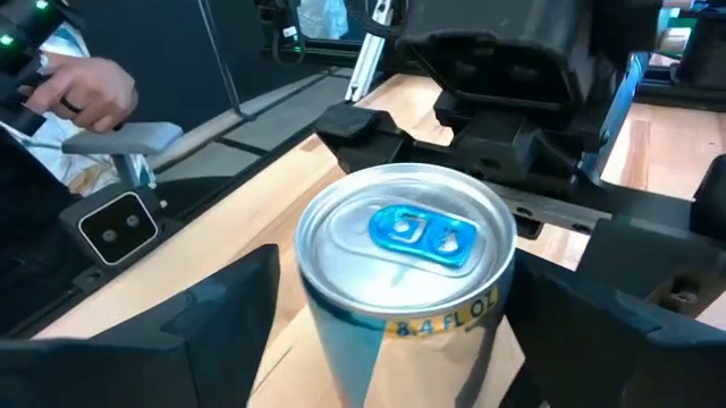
Quick one: the spot at pixel (153, 108) or the spot at pixel (200, 359), which is farther out from the camera?
The spot at pixel (153, 108)
